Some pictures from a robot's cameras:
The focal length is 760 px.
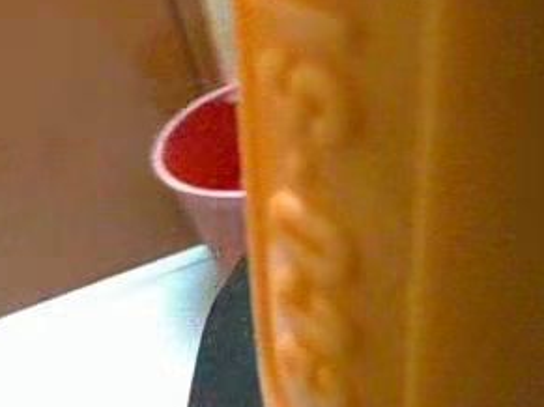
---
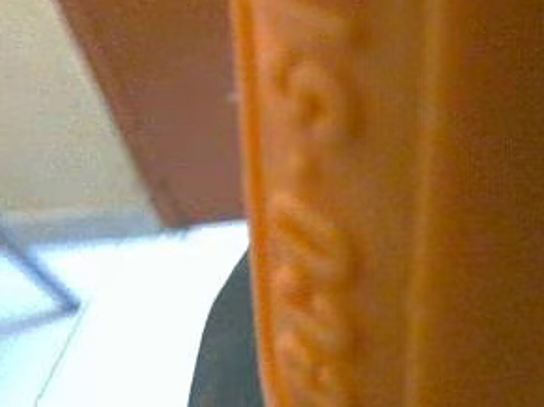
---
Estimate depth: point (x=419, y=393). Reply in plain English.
Around 2.4 inches.
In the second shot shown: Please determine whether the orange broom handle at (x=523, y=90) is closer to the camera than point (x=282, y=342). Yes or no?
yes
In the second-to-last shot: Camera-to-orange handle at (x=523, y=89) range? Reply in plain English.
The orange handle at (x=523, y=89) sits about 1.7 inches away.
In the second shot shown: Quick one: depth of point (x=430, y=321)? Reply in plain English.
The camera is 2.3 inches from point (x=430, y=321).
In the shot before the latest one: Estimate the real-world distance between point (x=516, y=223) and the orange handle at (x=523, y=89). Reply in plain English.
roughly 0.4 inches
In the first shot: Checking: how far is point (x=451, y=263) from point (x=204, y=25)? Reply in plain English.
Estimated: 40.2 inches.
